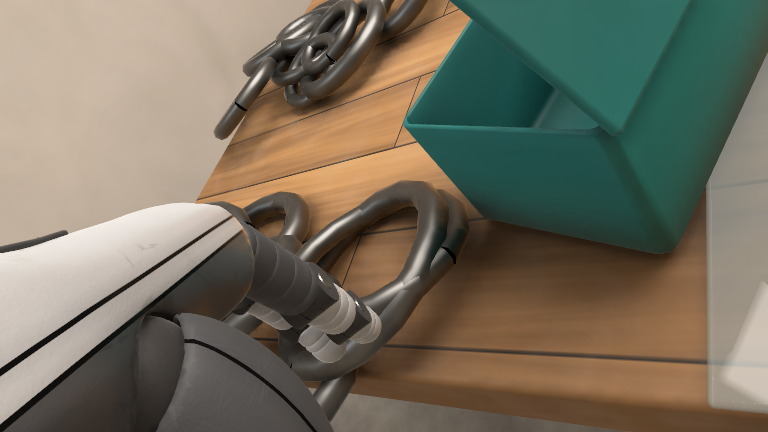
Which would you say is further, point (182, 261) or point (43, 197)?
point (43, 197)

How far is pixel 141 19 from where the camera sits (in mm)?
1760

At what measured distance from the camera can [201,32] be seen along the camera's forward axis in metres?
1.927

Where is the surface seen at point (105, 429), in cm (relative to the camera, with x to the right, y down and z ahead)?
(-3.4, 2.6, 6.4)

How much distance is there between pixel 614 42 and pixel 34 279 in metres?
0.188

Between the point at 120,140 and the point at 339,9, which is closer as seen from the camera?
the point at 339,9

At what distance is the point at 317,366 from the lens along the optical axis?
12.07 inches

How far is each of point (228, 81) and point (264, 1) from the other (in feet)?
1.389

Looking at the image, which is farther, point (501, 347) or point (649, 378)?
point (501, 347)

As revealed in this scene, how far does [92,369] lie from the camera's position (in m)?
0.064

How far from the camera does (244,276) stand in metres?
0.117

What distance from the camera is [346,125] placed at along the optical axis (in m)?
0.539

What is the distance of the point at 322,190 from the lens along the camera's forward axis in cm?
49.3

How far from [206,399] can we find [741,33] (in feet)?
0.931

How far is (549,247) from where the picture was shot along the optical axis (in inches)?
11.82

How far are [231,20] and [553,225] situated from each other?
6.630 feet

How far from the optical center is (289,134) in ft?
2.014

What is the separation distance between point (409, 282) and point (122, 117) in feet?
5.427

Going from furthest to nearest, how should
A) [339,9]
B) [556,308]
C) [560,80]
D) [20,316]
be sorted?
[339,9] → [556,308] → [560,80] → [20,316]

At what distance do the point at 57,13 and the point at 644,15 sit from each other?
5.940 ft

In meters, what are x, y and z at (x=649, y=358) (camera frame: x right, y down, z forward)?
(0.117, 0.063, 0.234)

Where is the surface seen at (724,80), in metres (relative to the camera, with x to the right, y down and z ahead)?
(0.158, -0.063, 0.247)

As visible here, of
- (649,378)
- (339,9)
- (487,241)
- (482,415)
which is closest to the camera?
(649,378)
